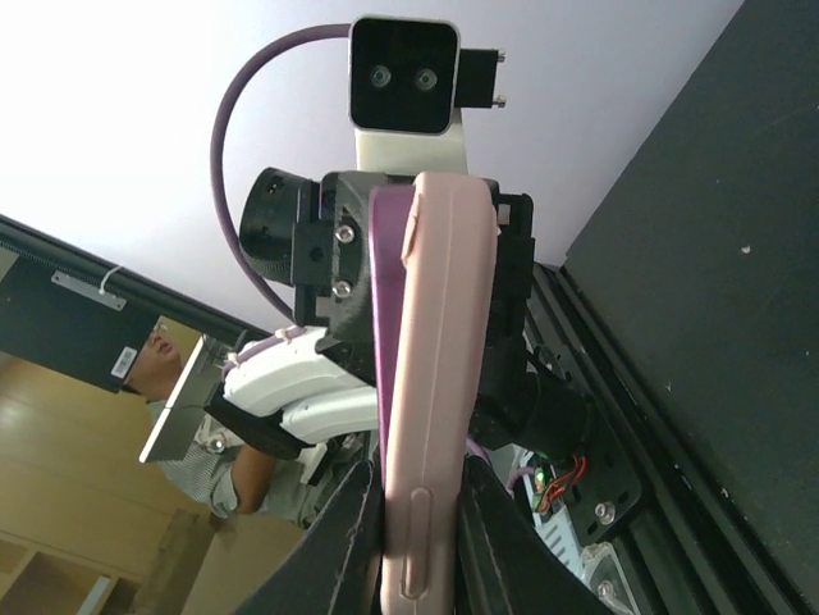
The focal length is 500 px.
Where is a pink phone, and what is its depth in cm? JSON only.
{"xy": [451, 236], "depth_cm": 7.4}
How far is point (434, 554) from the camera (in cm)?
7.9
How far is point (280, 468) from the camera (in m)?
1.412
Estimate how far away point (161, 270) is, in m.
0.708
